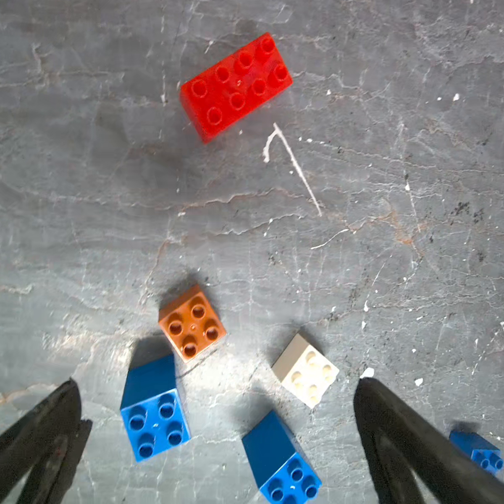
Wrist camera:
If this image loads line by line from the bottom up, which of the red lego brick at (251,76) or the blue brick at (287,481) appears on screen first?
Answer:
the blue brick
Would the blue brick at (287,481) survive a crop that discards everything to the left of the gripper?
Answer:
yes
